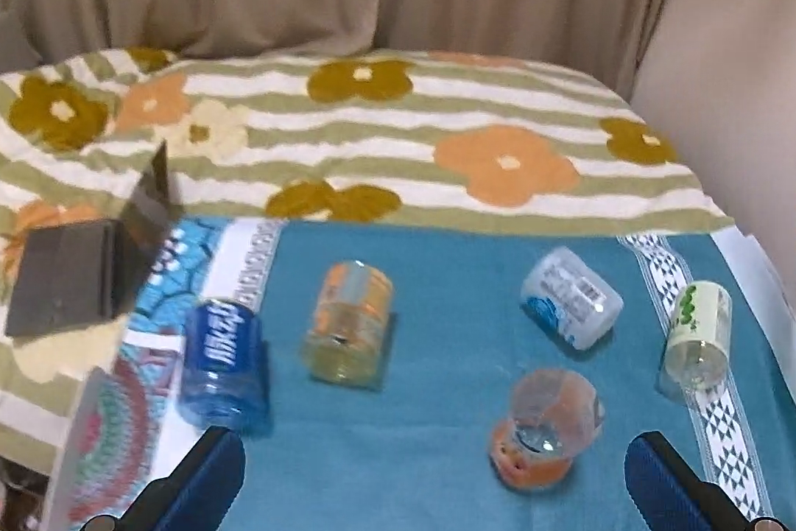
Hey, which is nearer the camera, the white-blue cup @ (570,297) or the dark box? The white-blue cup.
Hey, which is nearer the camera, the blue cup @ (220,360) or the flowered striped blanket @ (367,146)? The blue cup.
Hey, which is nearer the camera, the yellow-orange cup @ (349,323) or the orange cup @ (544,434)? The orange cup.
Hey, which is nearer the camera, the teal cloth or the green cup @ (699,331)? The teal cloth.
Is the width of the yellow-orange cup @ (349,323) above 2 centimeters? Yes.
